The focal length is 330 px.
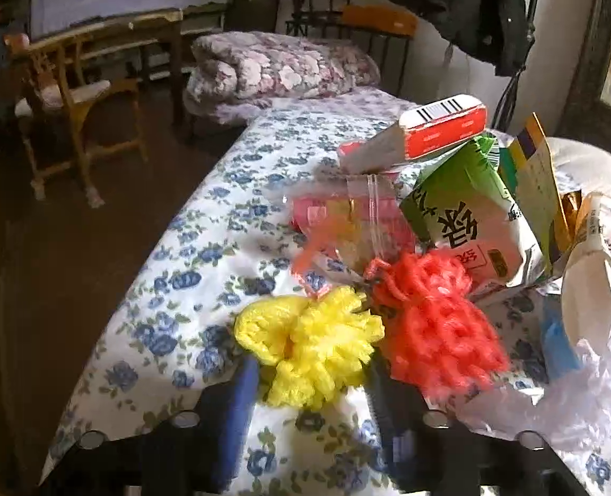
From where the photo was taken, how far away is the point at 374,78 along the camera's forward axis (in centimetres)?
140.8

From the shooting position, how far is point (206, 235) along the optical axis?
202 millimetres

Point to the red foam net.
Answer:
(439, 329)

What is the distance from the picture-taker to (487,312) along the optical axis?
0.17 metres

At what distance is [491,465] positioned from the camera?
0.183ft

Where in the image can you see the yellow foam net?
(306,347)

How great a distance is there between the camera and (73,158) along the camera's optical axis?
1184mm

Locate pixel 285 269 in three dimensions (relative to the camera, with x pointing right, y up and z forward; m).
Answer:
(-0.011, -0.012, 0.184)

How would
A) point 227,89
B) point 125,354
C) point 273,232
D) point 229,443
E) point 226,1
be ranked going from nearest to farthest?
point 229,443 < point 125,354 < point 273,232 < point 227,89 < point 226,1

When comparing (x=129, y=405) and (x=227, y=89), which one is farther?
(x=227, y=89)

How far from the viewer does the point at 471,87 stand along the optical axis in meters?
1.31

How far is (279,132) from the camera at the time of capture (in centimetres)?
34.6

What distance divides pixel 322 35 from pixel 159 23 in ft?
3.06

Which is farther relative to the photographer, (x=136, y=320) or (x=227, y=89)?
(x=227, y=89)

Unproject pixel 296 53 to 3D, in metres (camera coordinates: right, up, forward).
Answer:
(-0.041, 0.793, 1.164)

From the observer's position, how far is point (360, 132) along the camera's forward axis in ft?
1.21

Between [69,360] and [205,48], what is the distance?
121.0 cm

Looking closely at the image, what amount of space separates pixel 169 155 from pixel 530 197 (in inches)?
61.08

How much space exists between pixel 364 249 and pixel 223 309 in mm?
75
